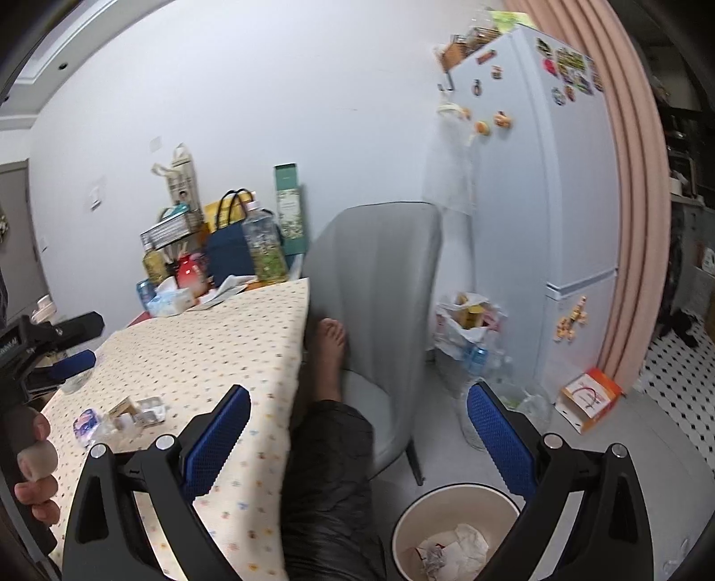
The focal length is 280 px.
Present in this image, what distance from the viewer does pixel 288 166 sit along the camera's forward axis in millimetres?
912

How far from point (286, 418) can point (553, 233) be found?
2.735ft

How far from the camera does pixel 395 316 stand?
22.25 inches

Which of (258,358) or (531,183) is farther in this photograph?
(531,183)

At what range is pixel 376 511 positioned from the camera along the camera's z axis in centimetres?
74.4

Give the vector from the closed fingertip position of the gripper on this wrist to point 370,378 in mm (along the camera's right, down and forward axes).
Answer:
(34, 164, 619)

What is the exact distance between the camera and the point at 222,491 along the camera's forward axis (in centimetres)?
18.3

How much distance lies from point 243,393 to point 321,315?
0.69 metres

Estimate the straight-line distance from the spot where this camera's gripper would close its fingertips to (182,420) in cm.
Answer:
28.7

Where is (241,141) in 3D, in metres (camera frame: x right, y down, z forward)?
(-0.476, -0.678, 0.902)

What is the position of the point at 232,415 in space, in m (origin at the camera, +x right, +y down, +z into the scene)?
(-0.047, 0.041, 0.090)

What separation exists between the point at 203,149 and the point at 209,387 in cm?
105.4

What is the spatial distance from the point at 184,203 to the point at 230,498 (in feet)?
3.58

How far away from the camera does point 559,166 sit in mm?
535

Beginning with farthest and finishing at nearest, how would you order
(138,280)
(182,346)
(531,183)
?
(138,280), (531,183), (182,346)

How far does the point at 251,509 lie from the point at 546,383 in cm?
107.3

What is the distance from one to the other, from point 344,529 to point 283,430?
16.6 cm

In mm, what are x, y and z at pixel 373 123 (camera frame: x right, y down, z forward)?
(66, -745, 938)

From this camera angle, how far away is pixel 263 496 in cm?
20.3

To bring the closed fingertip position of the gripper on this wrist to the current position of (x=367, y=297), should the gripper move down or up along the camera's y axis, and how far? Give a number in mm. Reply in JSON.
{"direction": "up", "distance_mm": 60}

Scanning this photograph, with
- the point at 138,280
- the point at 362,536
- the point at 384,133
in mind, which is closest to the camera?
the point at 362,536

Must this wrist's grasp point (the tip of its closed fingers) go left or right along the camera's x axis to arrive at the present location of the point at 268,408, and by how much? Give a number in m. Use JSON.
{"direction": "left", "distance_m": 0.105}

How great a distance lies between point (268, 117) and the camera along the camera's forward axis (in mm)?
880

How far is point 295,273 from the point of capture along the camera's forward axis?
790 millimetres

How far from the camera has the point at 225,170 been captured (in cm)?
94.0

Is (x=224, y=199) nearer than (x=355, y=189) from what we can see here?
Yes

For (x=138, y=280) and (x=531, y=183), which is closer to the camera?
(x=531, y=183)
